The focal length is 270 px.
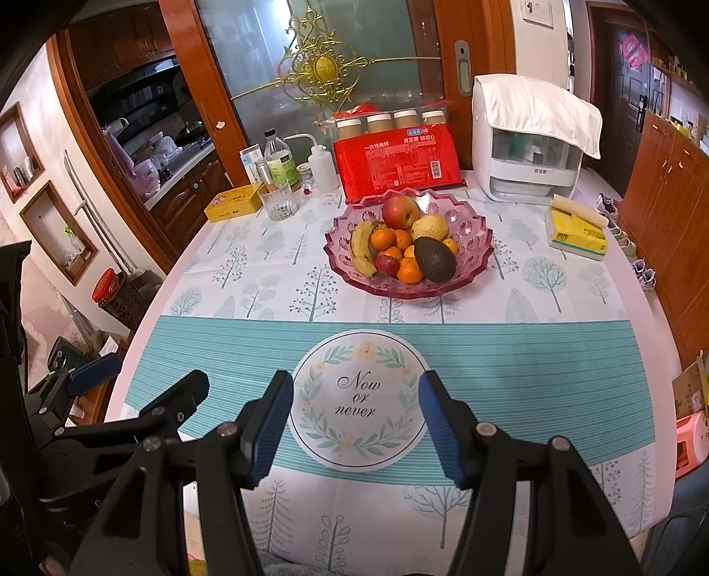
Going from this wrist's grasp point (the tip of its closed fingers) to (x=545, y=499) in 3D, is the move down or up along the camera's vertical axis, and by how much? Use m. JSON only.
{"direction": "down", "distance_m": 0.022}

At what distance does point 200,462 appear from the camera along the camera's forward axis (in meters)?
0.062

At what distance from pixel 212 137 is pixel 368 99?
0.513 metres

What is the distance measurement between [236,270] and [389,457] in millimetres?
485

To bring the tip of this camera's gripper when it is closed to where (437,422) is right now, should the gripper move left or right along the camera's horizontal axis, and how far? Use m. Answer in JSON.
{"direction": "right", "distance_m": 0.030}

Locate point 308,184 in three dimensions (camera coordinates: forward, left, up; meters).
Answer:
(0.707, 0.134, 0.342)

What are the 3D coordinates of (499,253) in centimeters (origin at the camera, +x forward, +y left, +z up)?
(45.2, -27.0, 9.7)

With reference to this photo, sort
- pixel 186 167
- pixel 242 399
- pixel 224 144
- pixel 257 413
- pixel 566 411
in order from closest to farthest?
pixel 257 413, pixel 566 411, pixel 242 399, pixel 224 144, pixel 186 167

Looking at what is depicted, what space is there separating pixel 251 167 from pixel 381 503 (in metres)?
0.881

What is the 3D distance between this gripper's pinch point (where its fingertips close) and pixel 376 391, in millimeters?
235

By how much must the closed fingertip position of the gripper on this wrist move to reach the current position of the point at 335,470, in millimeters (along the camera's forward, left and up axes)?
(164, 27, -171)

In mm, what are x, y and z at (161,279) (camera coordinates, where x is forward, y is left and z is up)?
(1346, 1191, 157)

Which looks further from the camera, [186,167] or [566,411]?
[186,167]

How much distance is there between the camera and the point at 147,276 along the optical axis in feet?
4.227

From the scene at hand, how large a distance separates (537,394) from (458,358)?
129 mm

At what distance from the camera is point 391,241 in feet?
1.456

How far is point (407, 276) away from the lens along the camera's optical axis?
16.54 inches

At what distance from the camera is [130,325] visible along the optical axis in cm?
118.5

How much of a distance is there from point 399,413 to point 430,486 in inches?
4.17

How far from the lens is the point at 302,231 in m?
0.592

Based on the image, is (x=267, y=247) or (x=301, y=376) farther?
(x=267, y=247)

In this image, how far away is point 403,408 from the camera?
0.329 metres

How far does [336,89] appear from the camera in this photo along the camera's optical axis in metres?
0.551

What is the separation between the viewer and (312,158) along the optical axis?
2.018 feet

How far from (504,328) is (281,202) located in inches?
21.76

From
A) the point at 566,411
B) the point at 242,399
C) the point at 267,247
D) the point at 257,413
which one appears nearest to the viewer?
the point at 257,413

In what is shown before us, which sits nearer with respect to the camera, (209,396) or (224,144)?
(209,396)
